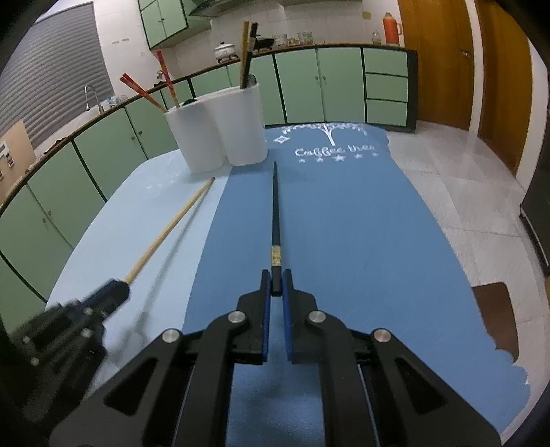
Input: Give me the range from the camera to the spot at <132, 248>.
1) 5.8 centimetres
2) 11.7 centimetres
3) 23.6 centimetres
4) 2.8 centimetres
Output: 3
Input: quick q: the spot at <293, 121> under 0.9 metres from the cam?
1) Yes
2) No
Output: 2
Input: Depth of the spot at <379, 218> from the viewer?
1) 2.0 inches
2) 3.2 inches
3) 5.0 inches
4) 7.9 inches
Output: 4
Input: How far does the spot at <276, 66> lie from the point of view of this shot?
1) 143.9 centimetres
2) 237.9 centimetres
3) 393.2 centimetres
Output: 1
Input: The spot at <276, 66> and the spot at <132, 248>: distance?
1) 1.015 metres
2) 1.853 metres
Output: 2
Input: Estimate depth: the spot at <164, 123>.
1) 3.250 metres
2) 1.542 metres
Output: 2
